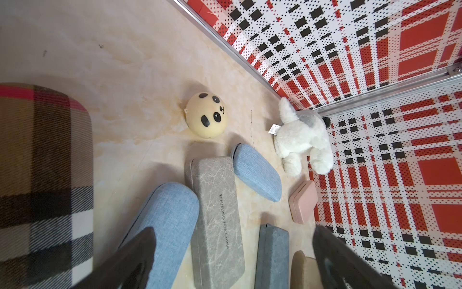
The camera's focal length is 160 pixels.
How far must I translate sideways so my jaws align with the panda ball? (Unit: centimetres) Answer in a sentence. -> The side-to-side move that centers the gripper on the panda ball is 3.8 centimeters to the left.
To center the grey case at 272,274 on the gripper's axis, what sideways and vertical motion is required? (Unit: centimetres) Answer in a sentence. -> The horizontal and vertical correction to target the grey case at 272,274 is 6.6 centimeters to the right and 22.7 centimeters down.
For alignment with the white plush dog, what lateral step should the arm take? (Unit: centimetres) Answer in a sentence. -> Measured left/right from the fingertips, the white plush dog sits 16.3 centimeters to the right.
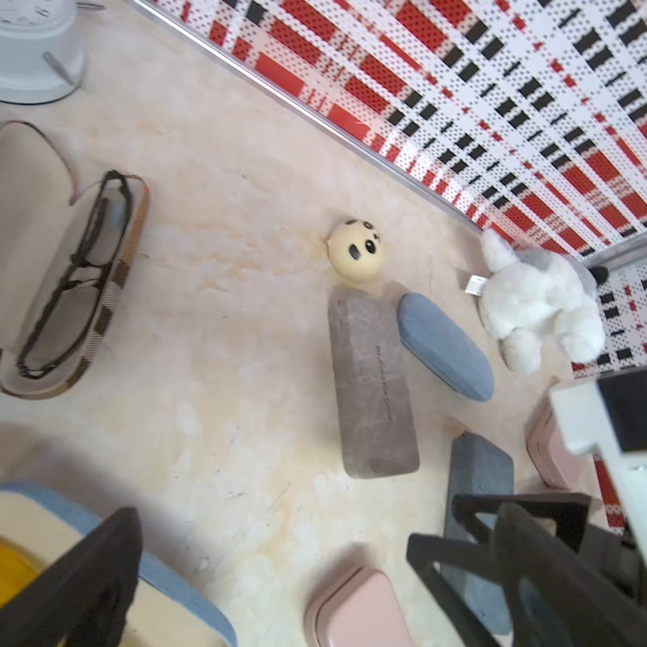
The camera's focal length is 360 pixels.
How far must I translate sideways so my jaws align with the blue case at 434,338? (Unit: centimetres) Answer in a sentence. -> The side-to-side move that centers the gripper on the blue case at 434,338 is 13.5 centimeters to the right.
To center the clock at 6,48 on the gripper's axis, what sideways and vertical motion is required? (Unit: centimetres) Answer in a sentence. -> The horizontal and vertical correction to target the clock at 6,48 is 21.1 centimeters to the left and 13.1 centimeters up.
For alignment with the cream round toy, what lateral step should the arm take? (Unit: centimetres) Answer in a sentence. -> Measured left/right from the fingertips, the cream round toy sits 4.3 centimeters to the right.
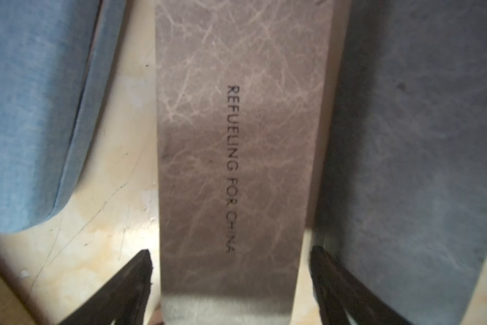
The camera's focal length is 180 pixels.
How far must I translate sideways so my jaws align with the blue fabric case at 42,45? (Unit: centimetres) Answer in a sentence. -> The side-to-side move that centers the gripper on the blue fabric case is 7.2 centimeters to the left.
